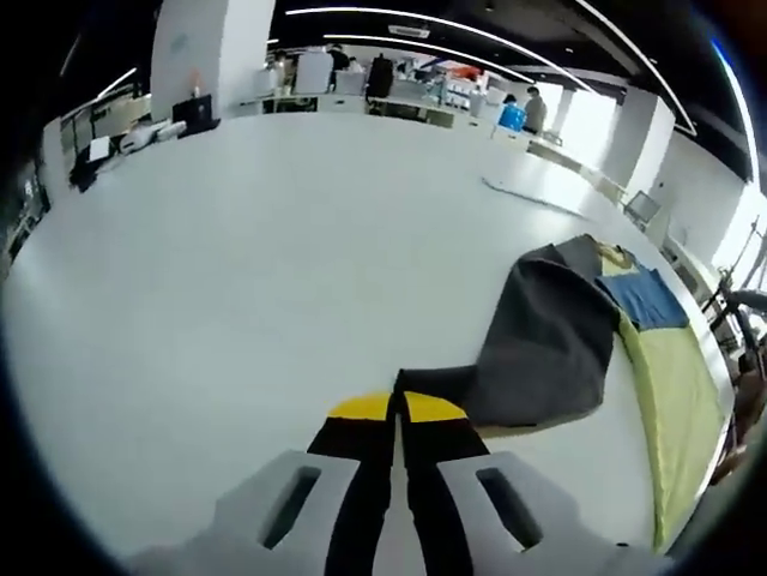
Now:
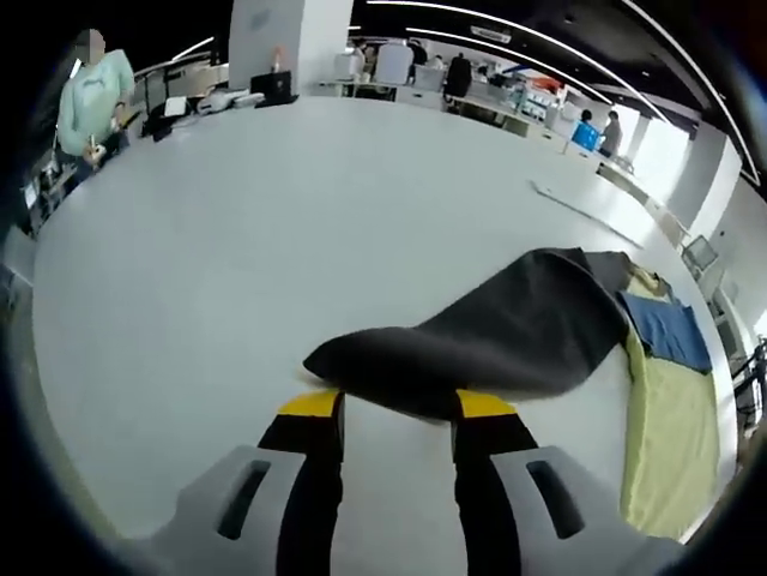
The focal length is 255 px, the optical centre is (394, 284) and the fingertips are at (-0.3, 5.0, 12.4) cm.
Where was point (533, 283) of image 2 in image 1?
[533, 300]
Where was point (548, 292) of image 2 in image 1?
[547, 304]
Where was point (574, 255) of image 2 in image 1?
[550, 253]
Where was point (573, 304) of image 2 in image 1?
[570, 307]
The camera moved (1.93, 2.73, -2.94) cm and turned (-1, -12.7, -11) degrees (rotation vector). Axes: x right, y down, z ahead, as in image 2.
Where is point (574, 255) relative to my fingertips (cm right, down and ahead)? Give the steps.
Same point in image 1: (550, 253)
Lens distortion: too large to triangulate
Depth ≈ 24.1 cm
Right of the camera ≈ 21.0 cm
Down from the camera ≈ -3.4 cm
Offset = (right, down, depth) - fingertips = (21.0, -3.4, 24.1) - (-0.3, 5.0, 12.4) = (21.3, -8.4, 11.7) cm
Between the fingers? no
